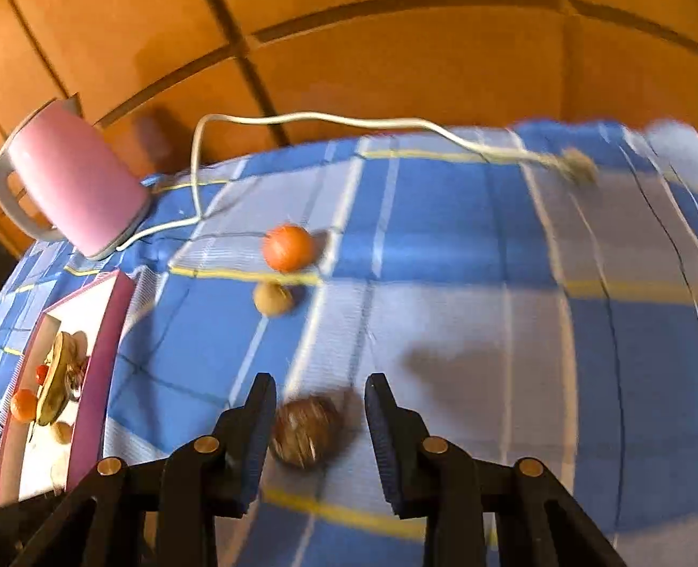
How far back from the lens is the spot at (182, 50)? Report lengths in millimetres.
315 millimetres
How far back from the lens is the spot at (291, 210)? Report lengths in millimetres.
311 millimetres
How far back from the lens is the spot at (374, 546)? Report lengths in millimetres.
125 millimetres
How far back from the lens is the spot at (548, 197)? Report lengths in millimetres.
240 millimetres
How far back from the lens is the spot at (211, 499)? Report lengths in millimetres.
59 millimetres
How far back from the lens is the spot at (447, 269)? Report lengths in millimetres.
222 millimetres
